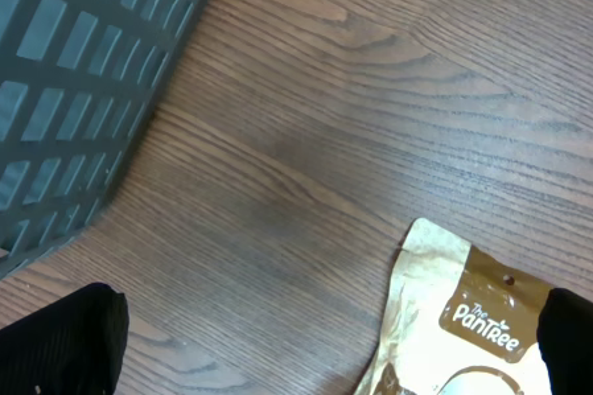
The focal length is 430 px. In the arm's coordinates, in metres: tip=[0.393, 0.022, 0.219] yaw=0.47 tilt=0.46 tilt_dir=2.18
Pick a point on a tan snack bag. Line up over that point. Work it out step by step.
Tan snack bag: pixel (465, 303)
Where the gripper would land: (344, 204)
Error right in the image: about 0.085 m
Error up in the image: about -0.063 m
Image right, in the arm's axes = (cos(yaw), sin(yaw)) = (cos(0.47), sin(0.47)) = (0.892, 0.453)
Image up, in the arm's axes = (-sin(yaw), cos(yaw)) = (-0.453, 0.892)
Move = error right * image right + error up * image up = 0.085 * (0.892, 0.453) + (-0.063) * (-0.453, 0.892) = (0.104, -0.018) m
Goal = tip + move = (0.393, 0.022) + (0.104, -0.018) = (0.497, 0.004) m
Length of the move = sqrt(0.104^2 + (-0.018)^2) = 0.106 m
Lined up before moving (within 0.02 m)? 0.106 >= 0.02, so no
